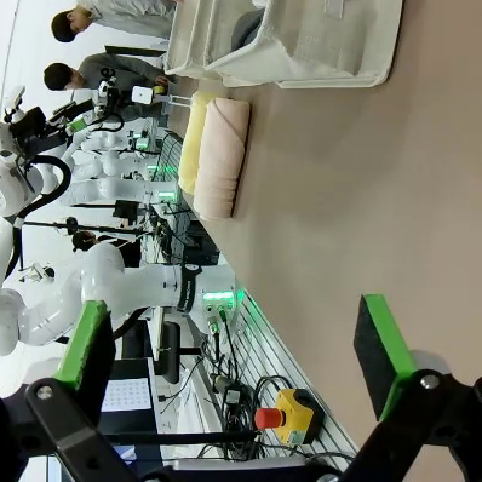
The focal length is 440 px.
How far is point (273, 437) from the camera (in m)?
0.833
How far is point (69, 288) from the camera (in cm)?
103.5
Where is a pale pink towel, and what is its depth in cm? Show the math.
Pixel: (222, 151)
Edges: (211, 219), (230, 99)
Size in pixels = sqrt((230 - 211)^2 + (219 - 99)^2) = 121 px
True size ≈ 21.1 cm
Distance = focal length * true size / size in pixels = 440 * 21.1 / 121 = 76.7 cm
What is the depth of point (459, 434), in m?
0.087
